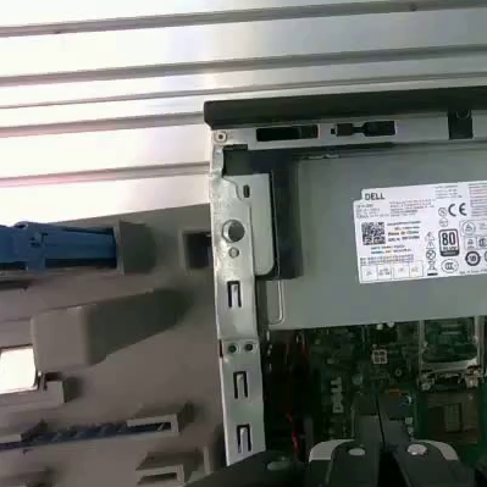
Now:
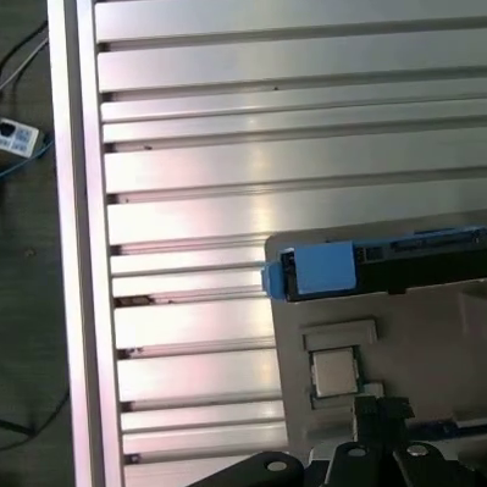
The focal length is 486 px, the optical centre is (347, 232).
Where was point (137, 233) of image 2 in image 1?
out of view
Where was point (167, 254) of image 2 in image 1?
out of view
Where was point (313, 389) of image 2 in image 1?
out of view
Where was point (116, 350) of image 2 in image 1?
out of view
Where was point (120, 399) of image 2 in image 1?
out of view
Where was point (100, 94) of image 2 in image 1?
out of view
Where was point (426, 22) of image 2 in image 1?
[135, 21]
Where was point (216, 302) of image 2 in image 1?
out of view
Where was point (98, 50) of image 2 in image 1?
out of view
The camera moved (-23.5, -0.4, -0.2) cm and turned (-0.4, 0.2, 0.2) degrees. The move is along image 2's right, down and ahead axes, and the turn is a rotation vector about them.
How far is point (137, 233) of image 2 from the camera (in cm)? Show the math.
Same point in image 1: out of view, so can't triangulate
Depth ≈ 37.3 cm
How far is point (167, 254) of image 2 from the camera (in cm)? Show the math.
Same point in image 1: out of view, so can't triangulate
Depth ≈ 37.3 cm
